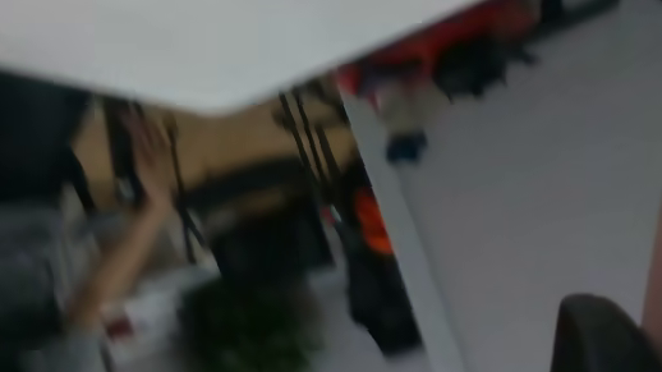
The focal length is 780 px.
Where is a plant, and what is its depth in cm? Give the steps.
Location: (251, 344)
Endpoints: (192, 369), (312, 336)
Apparent size = √((312 − 192)² + (369 − 336)²) = 124 px
Physical size ≈ 62.6 cm
Distance = focal length × physical size ÷ apparent size = 780 × 62.6 ÷ 124 = 393.8 cm
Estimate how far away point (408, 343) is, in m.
3.134
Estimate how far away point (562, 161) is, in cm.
141.7
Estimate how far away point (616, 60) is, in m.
1.382
